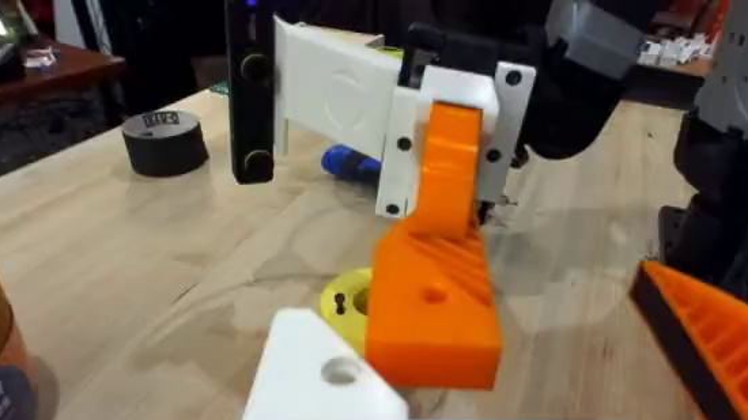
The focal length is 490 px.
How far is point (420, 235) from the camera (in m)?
0.174
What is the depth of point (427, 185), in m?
0.171
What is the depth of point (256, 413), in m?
0.118
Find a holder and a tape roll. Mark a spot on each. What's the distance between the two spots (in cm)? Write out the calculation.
Holder: at (350, 324), depth ~ 37.7 cm
Tape roll: at (163, 142), depth ~ 55.7 cm
Difference across the image ~ 29.0 cm
Depth difference = 55.7 - 37.7 = 18.0 cm
Straight-line distance = sqrt(difference across the image**2 + depth difference**2) = sqrt(29.0**2 + 18.0**2) = 34.1 cm
